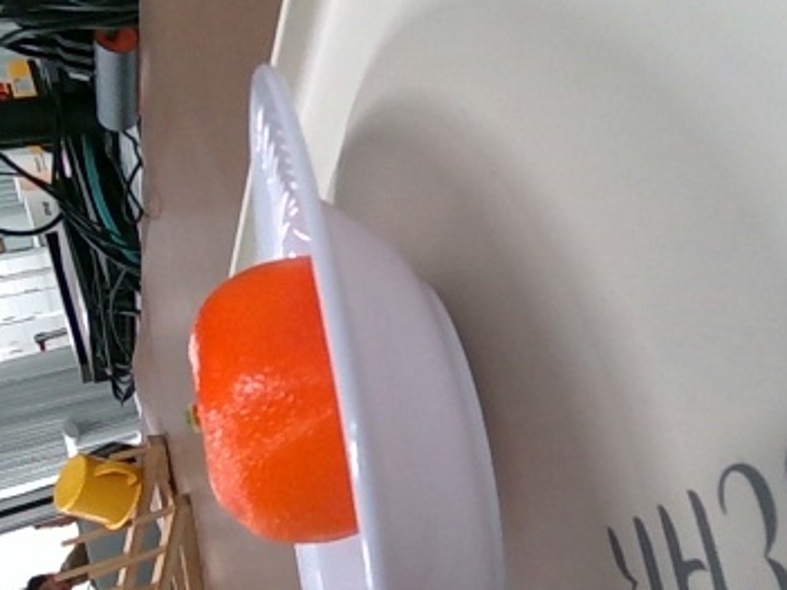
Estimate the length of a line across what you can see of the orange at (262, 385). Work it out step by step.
Real size ≈ 6.7 cm
Edge pixels: (244, 270), (287, 538)
Size in the image = √((287 − 244)² + (538 − 270)²) = 271 px
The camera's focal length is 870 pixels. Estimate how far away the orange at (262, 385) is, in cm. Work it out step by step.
Depth = focal length × real size / size in the image = 870 × 6.7 / 271 = 21.5 cm
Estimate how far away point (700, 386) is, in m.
0.156
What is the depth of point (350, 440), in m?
0.144
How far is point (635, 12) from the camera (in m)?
0.148
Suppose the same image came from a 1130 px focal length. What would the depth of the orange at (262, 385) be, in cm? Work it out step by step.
Depth = focal length × real size / size in the image = 1130 × 6.7 / 271 = 27.9 cm
